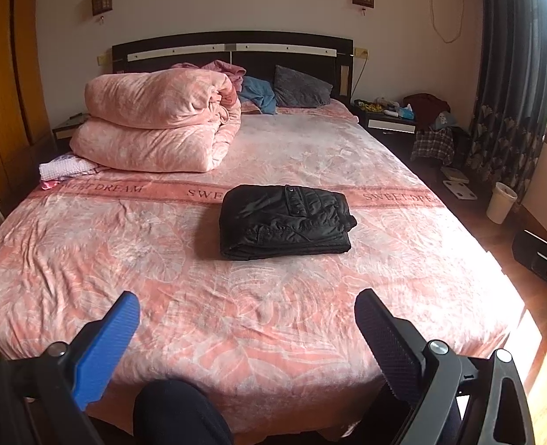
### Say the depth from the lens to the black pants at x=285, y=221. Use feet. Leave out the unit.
2

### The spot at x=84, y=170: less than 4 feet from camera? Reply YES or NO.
YES

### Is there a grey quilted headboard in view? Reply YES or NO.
NO

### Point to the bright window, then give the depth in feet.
no bright window in view

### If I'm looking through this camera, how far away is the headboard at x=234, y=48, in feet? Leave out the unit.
6

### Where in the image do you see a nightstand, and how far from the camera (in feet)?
x=387, y=120, 6 feet

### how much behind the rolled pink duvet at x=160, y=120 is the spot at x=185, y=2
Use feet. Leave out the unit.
2

